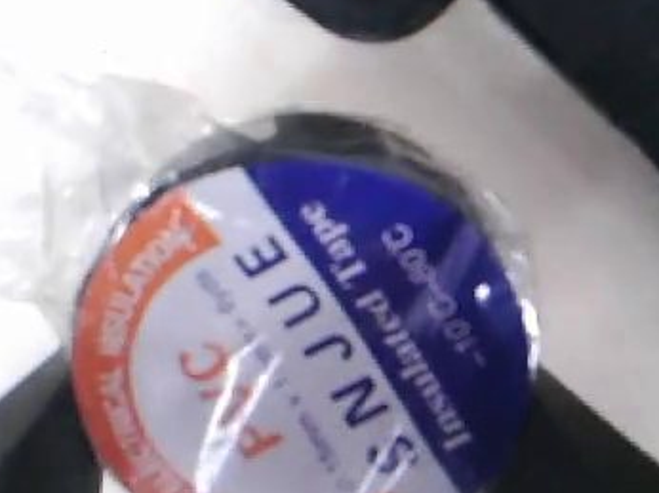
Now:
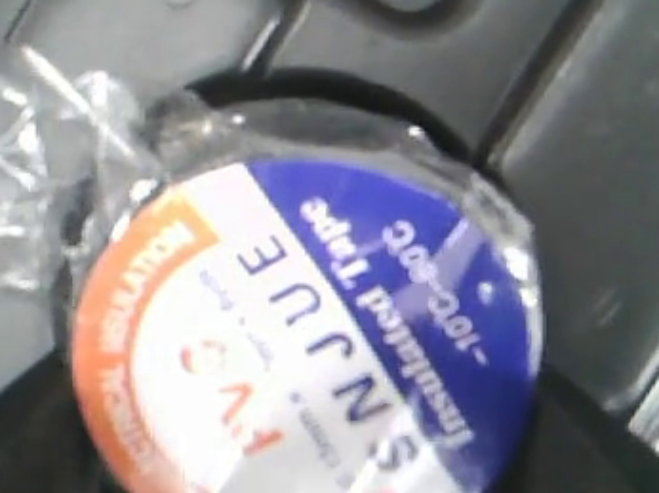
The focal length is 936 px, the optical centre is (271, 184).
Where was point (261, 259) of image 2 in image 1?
moved
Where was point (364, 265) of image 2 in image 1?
moved
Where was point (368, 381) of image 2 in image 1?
moved
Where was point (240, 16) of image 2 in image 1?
out of view
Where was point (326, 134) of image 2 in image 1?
moved
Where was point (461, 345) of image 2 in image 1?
moved
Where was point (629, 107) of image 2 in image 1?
out of view
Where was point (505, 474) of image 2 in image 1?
on the gripper
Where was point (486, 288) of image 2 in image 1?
moved
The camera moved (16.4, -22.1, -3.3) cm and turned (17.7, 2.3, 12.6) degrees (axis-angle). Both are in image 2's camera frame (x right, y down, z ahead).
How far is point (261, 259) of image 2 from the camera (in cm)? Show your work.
Same point in image 1: it moved, so can't triangulate
Depth by eye: about 10.0 cm
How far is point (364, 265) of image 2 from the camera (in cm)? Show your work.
Same point in image 1: it moved, so can't triangulate
Depth by eye: about 10.0 cm
